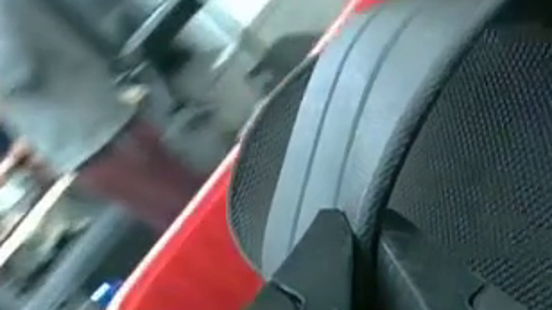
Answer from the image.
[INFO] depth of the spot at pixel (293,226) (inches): 5.0
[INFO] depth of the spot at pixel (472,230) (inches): 5.8
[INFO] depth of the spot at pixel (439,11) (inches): 4.4
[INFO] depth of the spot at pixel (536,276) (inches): 5.5
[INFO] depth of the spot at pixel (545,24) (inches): 5.5
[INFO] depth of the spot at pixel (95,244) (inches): 111.5
